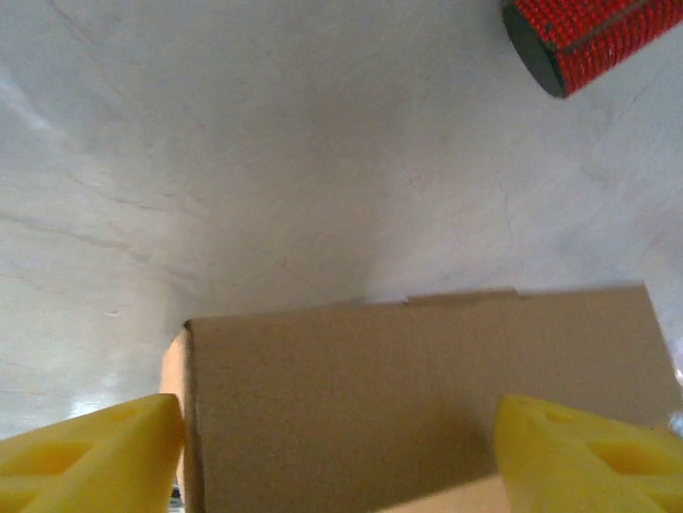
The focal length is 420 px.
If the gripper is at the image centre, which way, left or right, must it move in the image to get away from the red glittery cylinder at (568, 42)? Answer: left
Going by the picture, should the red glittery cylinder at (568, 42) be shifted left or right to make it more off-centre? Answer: right
